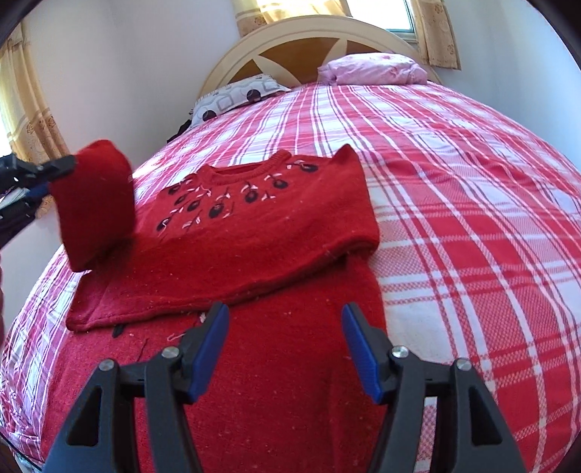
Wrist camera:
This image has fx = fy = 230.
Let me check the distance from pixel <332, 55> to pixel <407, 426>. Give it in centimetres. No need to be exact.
roughly 179 centimetres
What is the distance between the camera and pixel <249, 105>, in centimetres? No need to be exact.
roughly 115 centimetres
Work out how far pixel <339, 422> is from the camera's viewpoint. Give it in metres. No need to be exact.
roughly 0.09 metres
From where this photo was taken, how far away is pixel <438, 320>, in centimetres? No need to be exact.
roughly 12 centimetres
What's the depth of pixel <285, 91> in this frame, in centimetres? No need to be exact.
roughly 115 centimetres
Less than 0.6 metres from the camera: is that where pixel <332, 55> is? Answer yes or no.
no
